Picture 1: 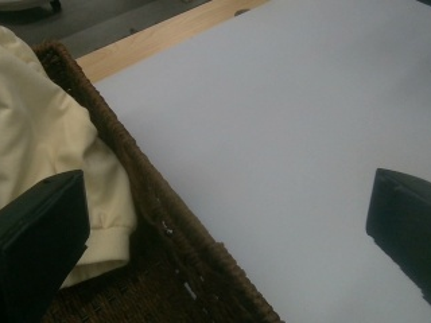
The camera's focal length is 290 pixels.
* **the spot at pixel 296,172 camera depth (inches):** 13.1
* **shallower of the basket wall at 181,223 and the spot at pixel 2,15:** basket wall at 181,223
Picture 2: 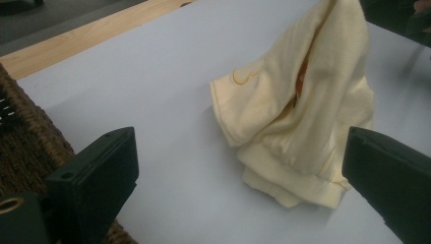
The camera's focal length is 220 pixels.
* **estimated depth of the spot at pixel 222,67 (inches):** 14.5
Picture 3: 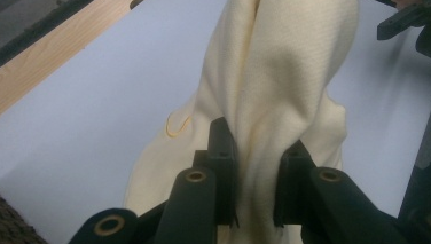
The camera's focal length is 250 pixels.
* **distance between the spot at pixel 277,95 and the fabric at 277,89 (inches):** 0.1
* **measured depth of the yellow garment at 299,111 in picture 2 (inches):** 7.2
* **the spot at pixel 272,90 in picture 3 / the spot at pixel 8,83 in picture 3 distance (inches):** 18.2
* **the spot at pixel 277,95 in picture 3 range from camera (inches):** 3.1
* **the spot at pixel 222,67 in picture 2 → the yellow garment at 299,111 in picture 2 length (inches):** 8.3
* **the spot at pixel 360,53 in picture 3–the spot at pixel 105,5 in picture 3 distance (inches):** 18.4
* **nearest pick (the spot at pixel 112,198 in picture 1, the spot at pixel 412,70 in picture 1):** spot at pixel 112,198 in picture 1
